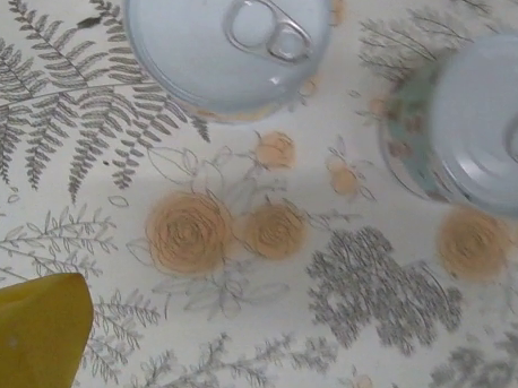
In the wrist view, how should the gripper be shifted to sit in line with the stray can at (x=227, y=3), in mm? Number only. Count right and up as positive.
-29, 43
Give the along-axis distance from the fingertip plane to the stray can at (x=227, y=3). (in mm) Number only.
95
